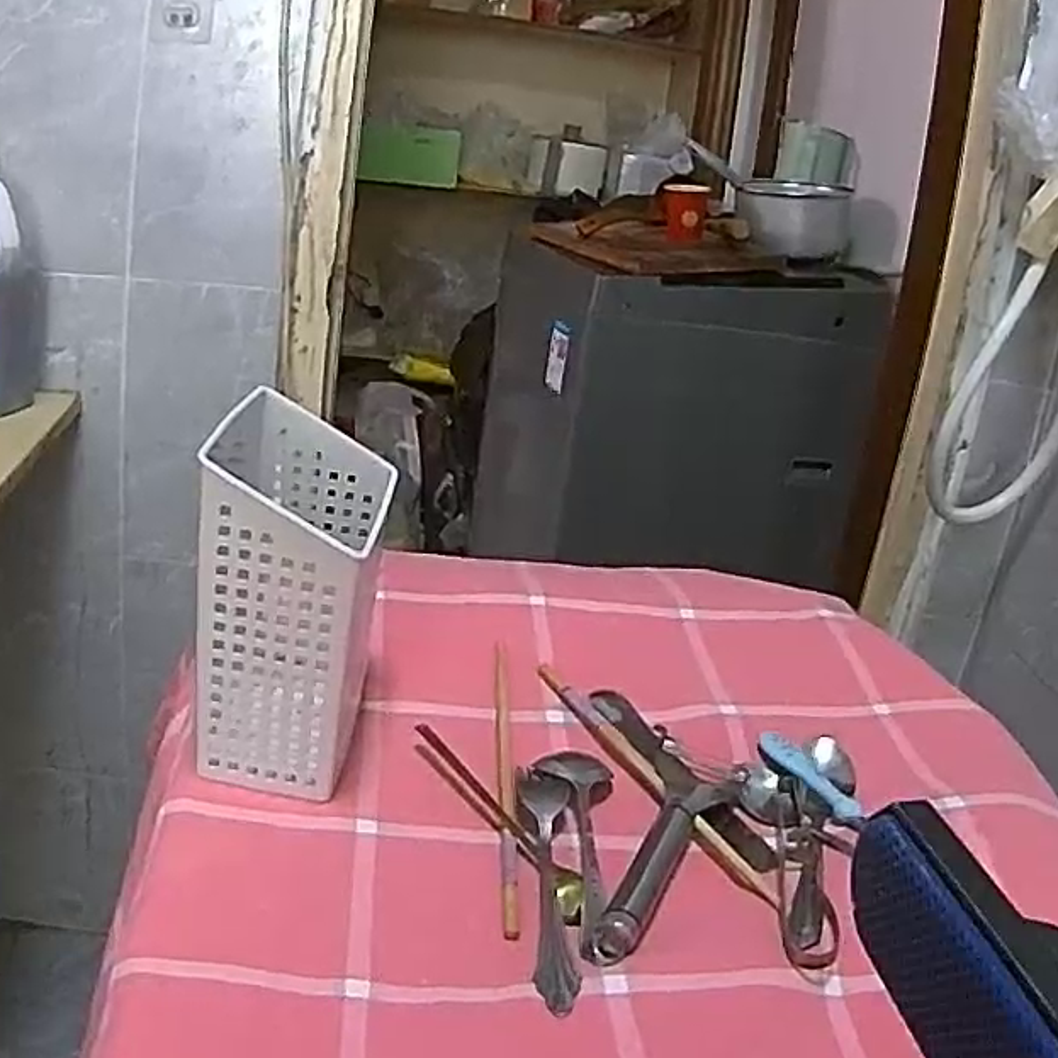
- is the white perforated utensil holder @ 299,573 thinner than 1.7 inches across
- No
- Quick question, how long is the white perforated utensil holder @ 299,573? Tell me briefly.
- 7.5 inches or so.
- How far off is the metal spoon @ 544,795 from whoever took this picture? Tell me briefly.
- 19.5 inches from the camera.
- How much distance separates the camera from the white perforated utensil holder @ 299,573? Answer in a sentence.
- Its depth is about 17.6 inches.
